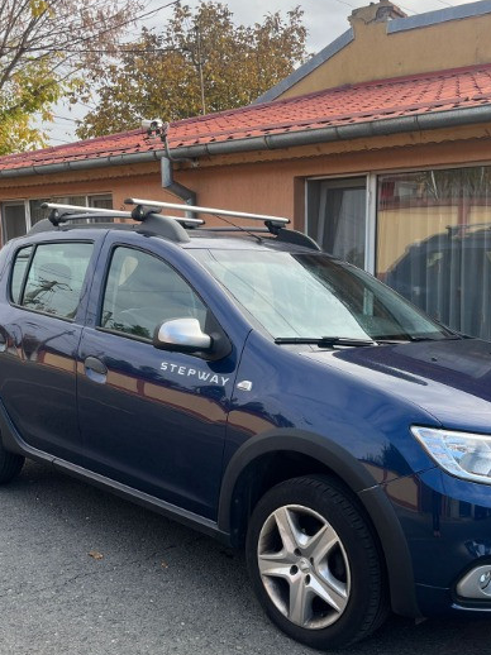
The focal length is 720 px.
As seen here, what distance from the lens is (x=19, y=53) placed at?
1681cm

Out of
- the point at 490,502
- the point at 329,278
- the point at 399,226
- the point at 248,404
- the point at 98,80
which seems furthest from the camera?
the point at 98,80

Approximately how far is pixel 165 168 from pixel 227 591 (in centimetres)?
578

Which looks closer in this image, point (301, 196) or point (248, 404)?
point (248, 404)

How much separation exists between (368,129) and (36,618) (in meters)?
4.65

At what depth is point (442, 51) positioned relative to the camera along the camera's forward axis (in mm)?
8763

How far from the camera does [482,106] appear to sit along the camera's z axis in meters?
5.39

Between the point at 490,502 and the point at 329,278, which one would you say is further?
the point at 329,278

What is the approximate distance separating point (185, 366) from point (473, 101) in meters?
3.61

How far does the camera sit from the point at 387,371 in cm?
288

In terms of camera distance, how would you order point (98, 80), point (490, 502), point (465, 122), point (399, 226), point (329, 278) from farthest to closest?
1. point (98, 80)
2. point (399, 226)
3. point (465, 122)
4. point (329, 278)
5. point (490, 502)

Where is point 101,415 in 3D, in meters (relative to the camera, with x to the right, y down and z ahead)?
(-0.73, 0.45, 3.70)

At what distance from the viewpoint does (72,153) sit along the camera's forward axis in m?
10.3

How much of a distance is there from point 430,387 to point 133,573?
182 cm

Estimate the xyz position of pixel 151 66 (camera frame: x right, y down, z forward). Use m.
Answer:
(-3.24, -9.06, 25.80)

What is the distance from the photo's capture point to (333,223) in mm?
7508

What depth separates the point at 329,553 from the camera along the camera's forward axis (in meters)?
2.78

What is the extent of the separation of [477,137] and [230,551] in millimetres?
3857

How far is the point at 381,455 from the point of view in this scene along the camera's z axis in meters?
2.57

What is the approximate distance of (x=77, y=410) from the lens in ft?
12.7

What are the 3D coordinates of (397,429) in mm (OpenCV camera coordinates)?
(554, 370, 2568)

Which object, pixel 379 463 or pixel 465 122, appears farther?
pixel 465 122

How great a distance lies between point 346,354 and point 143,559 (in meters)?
1.61
